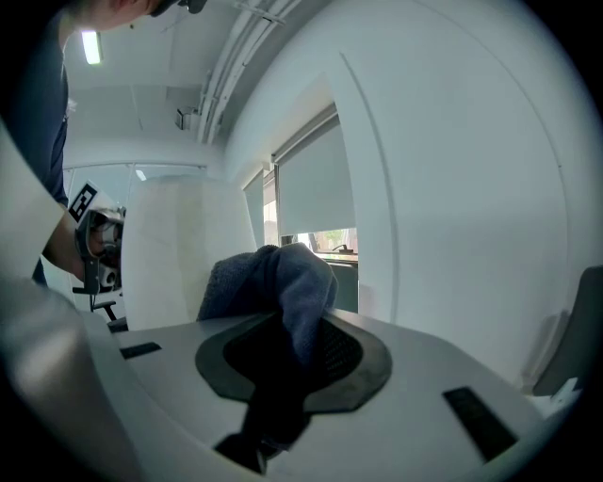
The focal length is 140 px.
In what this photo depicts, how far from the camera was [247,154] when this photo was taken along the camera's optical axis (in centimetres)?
109.7

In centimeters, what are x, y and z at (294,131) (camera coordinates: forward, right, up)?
(77.7, -4.4, 68.1)

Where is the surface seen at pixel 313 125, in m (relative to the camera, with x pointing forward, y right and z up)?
(0.681, 0.067, 0.641)

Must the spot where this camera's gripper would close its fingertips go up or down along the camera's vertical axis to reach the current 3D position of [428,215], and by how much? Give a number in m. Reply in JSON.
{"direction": "up", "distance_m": 0.105}

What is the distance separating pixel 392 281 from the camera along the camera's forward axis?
0.313 m

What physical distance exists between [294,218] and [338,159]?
17.73 inches

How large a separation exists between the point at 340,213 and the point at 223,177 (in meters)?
2.060

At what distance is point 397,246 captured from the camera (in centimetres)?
30.7

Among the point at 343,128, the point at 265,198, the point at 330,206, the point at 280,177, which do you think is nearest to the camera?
the point at 343,128

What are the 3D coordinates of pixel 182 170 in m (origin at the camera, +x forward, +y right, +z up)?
(1.675, -1.819, 1.037)

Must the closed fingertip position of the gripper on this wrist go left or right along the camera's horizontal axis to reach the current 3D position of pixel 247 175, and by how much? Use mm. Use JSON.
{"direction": "left", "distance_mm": 538}

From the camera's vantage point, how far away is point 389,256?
317 mm

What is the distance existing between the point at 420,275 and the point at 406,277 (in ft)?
0.112

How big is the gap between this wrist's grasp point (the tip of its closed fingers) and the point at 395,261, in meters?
0.314

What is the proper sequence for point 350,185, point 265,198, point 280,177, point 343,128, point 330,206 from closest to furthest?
point 343,128, point 350,185, point 330,206, point 280,177, point 265,198

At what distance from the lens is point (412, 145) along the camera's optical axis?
9.80 inches

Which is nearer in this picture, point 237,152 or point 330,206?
point 330,206

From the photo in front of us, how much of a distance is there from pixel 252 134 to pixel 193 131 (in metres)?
1.762

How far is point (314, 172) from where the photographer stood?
0.748 m

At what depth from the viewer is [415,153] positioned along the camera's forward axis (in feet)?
0.817

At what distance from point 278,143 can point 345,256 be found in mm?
925

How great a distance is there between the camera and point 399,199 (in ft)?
0.965

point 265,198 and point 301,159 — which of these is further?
point 265,198

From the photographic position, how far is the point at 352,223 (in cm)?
59.4

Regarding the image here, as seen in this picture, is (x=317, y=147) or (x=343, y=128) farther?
(x=317, y=147)

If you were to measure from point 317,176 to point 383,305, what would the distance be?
2.187 ft

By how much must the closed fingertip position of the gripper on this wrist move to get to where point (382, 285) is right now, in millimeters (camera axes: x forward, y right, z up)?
(224, 219, -70)
